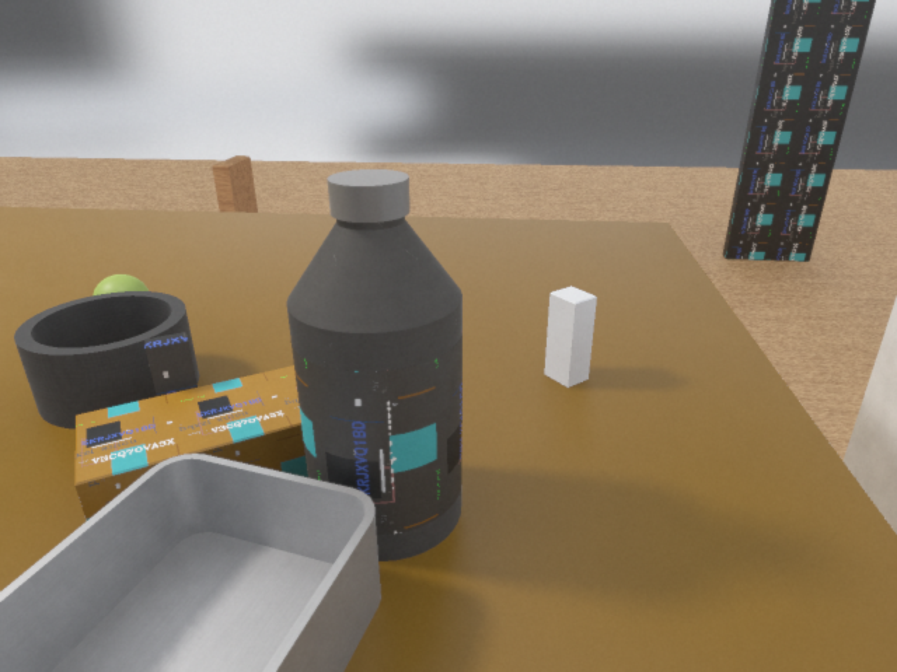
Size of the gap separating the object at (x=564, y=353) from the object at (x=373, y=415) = 4.5 inches
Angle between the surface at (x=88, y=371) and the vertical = 0 degrees
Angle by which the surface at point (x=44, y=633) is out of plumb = 0 degrees
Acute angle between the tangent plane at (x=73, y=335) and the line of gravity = 0 degrees
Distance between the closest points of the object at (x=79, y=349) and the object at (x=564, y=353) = 8.8 inches
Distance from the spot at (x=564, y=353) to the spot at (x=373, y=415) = 7.3 inches
